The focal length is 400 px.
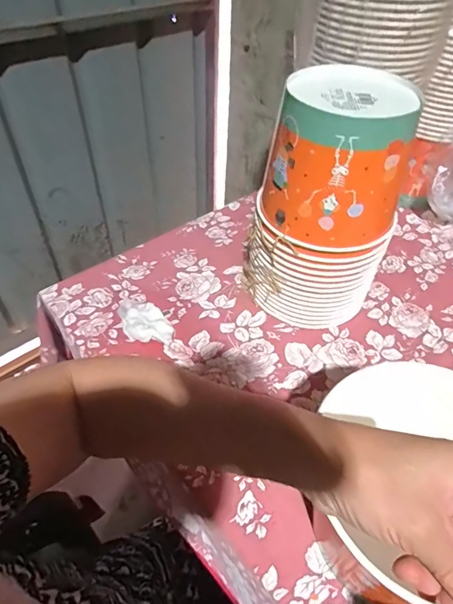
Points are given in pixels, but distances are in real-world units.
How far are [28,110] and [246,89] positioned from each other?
2.101ft

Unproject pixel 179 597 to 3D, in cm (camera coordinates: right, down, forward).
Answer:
(-6.2, 39.0, 53.0)

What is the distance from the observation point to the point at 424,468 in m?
0.207

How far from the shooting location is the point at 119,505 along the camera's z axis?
1.147 meters

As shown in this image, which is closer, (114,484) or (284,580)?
(284,580)

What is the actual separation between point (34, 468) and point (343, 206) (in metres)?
0.347

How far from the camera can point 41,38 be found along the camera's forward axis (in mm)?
936

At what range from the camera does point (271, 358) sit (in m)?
0.490

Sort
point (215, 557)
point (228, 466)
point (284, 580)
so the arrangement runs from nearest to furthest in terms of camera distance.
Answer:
point (228, 466) → point (284, 580) → point (215, 557)

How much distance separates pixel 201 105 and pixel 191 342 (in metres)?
1.126

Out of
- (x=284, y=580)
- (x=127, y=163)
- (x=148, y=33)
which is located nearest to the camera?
(x=284, y=580)

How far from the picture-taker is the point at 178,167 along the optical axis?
1.420m

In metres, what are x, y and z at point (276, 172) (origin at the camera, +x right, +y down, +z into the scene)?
(0.052, -0.136, 0.422)

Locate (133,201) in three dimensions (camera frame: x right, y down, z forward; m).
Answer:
(-0.325, -0.353, 1.403)

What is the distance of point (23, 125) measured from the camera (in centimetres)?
107.9

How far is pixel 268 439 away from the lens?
247 mm

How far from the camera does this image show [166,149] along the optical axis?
136.8 cm

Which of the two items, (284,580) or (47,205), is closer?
(284,580)

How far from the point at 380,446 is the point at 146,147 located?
1.305 m

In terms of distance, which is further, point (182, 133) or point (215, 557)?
point (182, 133)

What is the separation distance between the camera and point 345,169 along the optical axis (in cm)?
37.3

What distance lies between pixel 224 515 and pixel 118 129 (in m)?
1.183

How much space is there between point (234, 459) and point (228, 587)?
12.40 inches
